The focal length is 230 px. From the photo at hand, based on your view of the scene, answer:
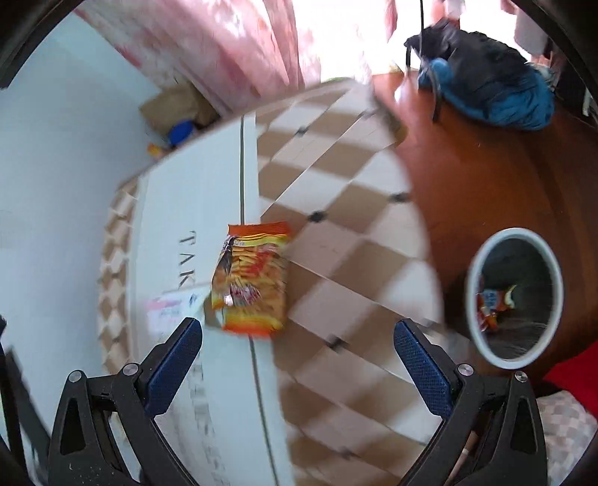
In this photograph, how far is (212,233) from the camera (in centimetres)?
25.6

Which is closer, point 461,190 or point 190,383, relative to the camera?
point 190,383

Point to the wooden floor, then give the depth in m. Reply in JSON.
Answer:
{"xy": [467, 180], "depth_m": 0.572}

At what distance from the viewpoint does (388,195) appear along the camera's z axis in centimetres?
20.1

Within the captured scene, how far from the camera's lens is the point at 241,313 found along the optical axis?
0.204 meters

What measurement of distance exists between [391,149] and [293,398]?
0.268 m

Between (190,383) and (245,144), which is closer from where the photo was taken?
(190,383)

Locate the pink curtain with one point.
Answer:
[243, 41]

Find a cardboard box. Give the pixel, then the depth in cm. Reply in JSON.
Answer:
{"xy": [176, 105], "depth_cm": 75.3}

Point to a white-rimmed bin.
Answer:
(514, 295)

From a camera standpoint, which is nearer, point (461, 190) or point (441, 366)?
point (441, 366)

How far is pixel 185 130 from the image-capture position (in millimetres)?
822

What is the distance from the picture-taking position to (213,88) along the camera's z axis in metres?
0.600

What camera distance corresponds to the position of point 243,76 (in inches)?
24.47

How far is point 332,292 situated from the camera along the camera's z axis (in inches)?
7.79

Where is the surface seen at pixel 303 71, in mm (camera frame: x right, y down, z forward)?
(23, -687, 665)

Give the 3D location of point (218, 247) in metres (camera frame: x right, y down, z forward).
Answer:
(-0.089, -0.008, 0.249)

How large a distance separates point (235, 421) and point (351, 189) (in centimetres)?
27.3

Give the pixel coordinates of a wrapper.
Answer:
(493, 301)

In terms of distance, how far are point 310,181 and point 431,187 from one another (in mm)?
572

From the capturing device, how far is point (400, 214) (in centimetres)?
19.3

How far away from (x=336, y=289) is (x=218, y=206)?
0.169 m
